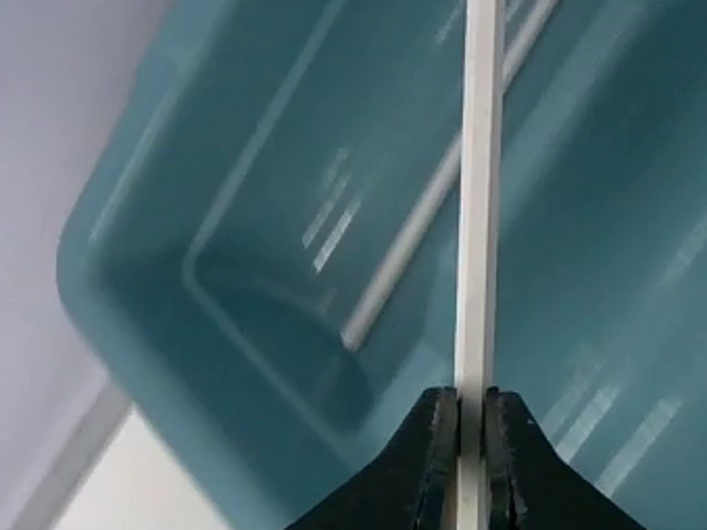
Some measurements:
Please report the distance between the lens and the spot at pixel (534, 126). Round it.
22 centimeters
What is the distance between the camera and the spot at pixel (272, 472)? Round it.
26 centimeters
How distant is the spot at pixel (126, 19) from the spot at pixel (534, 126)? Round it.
19 centimeters
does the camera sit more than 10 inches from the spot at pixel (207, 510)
yes
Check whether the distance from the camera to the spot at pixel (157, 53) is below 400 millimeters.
yes
